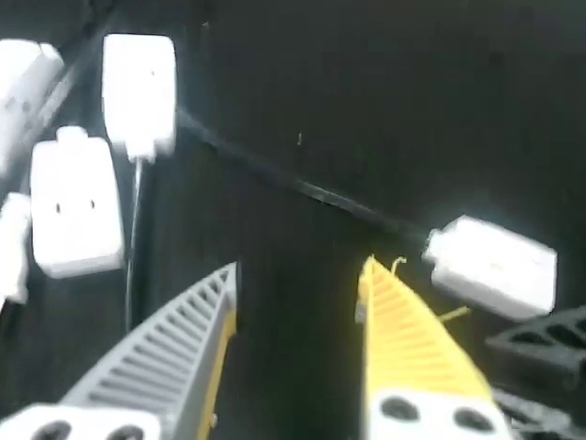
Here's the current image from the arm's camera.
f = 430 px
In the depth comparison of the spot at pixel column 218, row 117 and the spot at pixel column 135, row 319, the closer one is the spot at pixel column 135, row 319.
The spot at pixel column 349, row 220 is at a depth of 8.5 inches.
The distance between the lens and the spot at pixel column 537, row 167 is 10.2 inches.
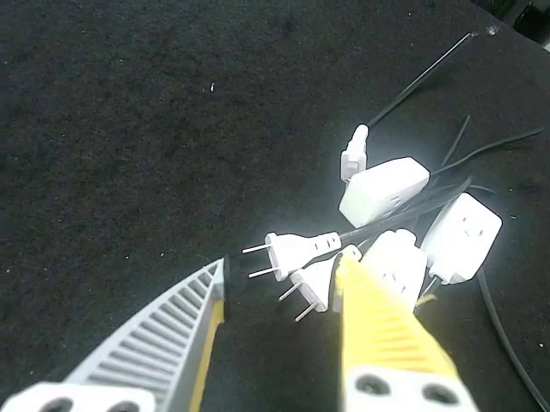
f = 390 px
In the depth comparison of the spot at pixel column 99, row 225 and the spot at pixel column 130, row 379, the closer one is the spot at pixel column 130, row 379.
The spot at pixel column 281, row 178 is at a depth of 9.2 inches.
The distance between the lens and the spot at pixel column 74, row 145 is 8.3 inches.
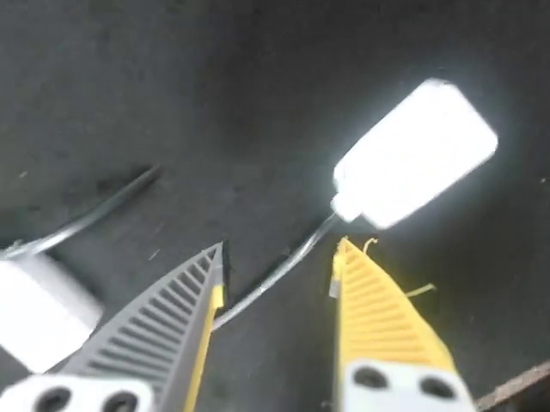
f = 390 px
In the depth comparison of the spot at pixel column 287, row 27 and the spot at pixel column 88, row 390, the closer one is the spot at pixel column 88, row 390.
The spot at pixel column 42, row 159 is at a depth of 6.4 inches.
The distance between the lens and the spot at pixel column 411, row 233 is 6.7 inches.
